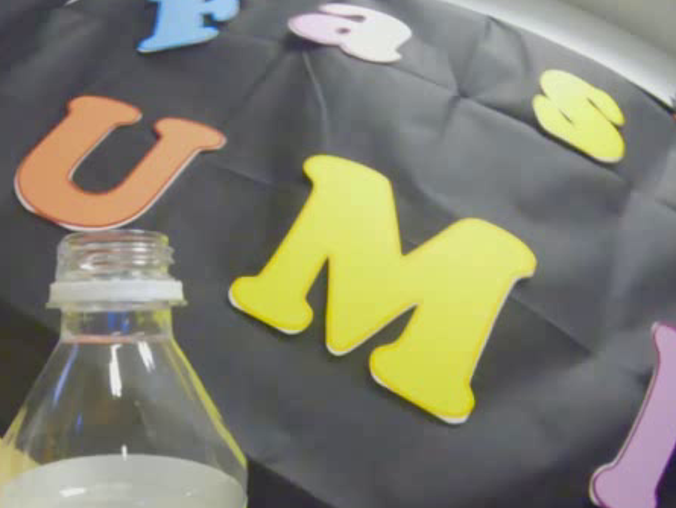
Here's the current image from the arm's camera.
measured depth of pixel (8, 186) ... 745 mm
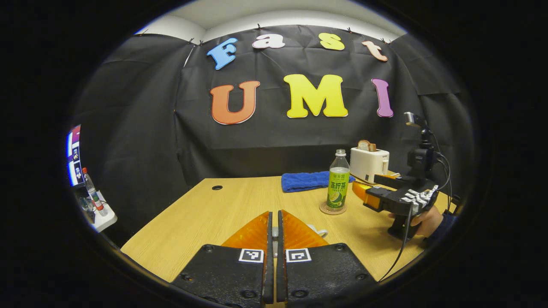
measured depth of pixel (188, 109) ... 681 mm
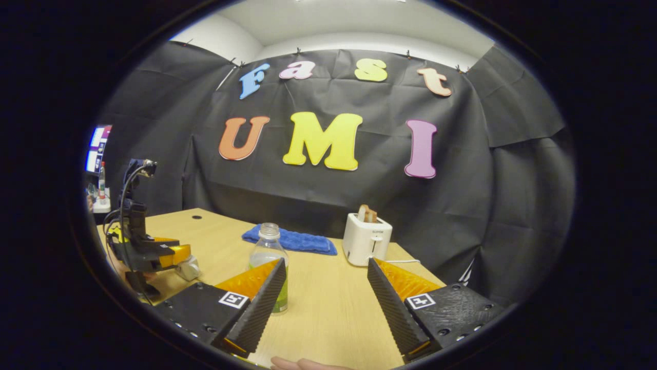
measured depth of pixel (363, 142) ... 699 mm
